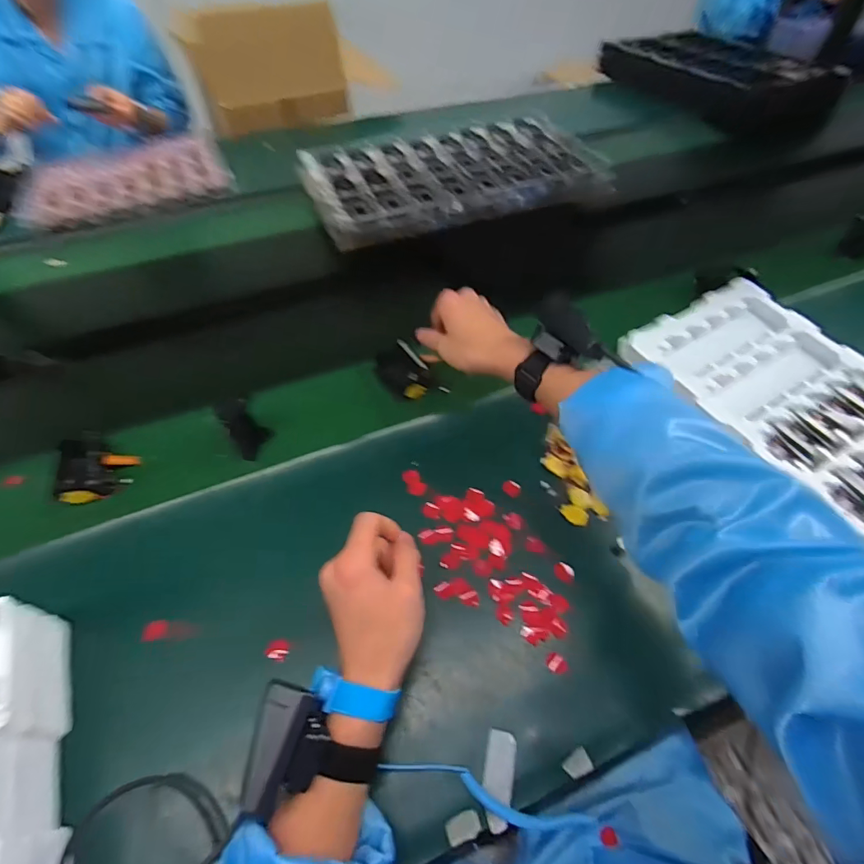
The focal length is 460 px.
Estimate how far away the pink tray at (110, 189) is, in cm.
93.1
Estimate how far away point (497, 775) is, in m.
0.351
